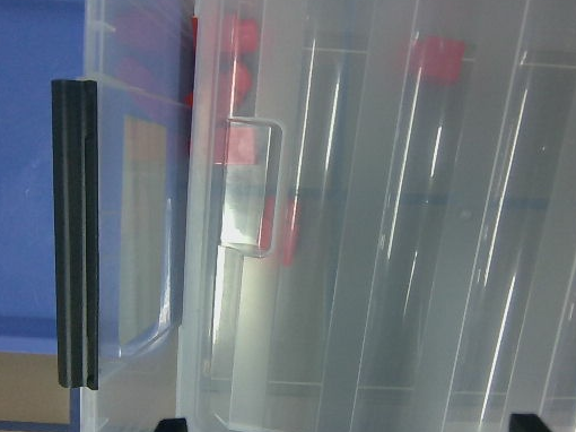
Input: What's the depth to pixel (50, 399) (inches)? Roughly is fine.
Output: 20 in
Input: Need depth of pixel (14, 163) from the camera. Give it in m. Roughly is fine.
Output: 0.48 m
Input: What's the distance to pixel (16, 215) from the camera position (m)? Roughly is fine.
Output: 0.48 m
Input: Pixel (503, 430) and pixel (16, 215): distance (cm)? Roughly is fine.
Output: 43 cm
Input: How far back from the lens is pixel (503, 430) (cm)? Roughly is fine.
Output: 31 cm
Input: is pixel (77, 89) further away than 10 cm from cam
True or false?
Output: True
